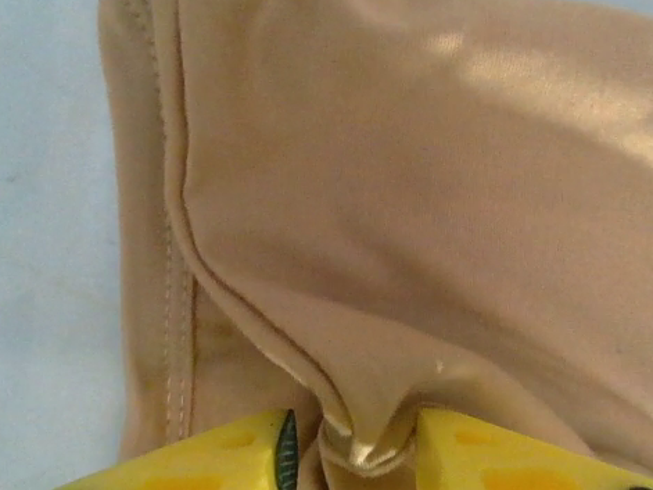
**In this wrist-cam shot, is the tan cloth near column 456, row 179 on the left or the right side of the fingers?**
Right

**How far does the tan cloth near column 456, row 179 lie from the point of view of this shot? Roughly is fine.**
~10cm

